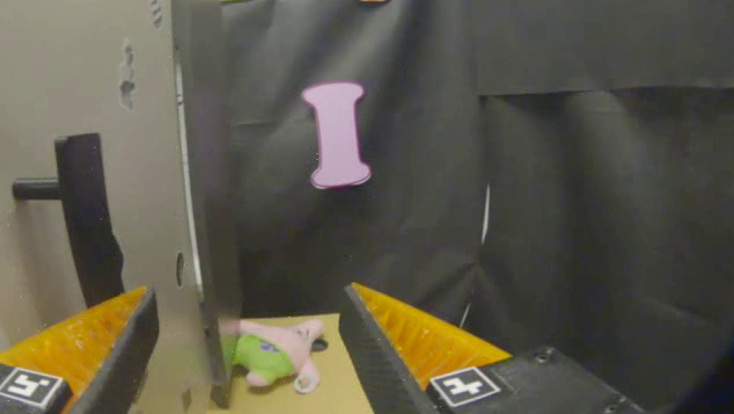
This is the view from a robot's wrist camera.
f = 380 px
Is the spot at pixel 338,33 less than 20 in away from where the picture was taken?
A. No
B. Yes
A
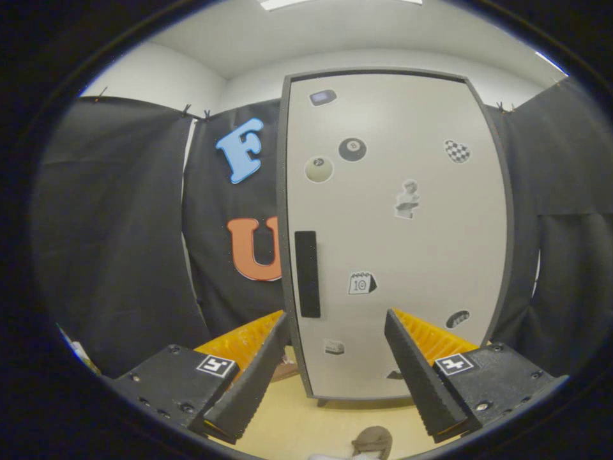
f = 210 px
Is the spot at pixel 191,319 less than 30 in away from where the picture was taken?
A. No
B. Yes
A
